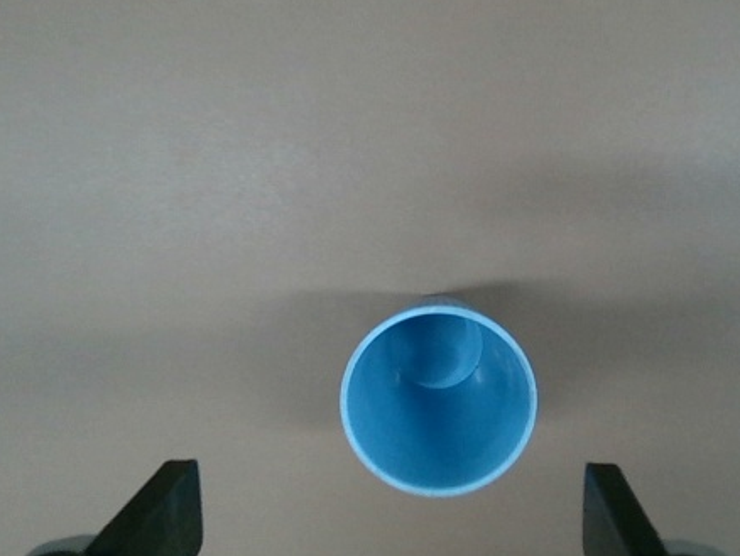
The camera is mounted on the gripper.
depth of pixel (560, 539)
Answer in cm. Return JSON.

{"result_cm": 38.3}

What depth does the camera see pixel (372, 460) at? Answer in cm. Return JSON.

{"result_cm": 27.9}

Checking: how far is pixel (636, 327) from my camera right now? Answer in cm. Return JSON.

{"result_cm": 36.0}

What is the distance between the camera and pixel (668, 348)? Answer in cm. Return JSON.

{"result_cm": 36.0}

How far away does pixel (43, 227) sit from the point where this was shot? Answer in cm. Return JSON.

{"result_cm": 38.2}

